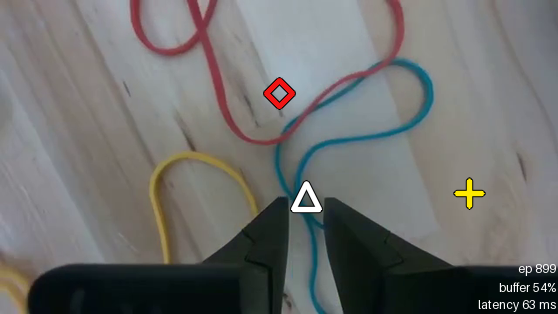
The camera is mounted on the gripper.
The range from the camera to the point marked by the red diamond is 0.109 m.
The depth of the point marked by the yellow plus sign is 0.119 m.
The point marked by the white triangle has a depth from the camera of 0.114 m.
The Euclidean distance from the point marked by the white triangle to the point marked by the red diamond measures 0.041 m.
